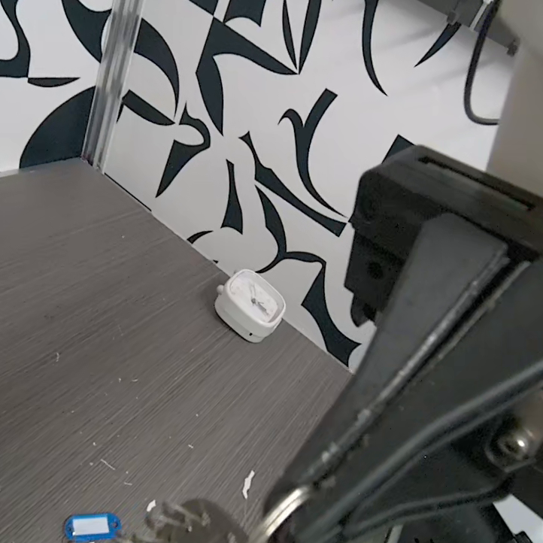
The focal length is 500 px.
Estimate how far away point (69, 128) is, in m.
0.886
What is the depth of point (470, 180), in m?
0.136
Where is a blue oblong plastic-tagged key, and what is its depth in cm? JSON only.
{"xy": [90, 526], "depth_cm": 43.9}
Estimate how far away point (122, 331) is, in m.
0.634
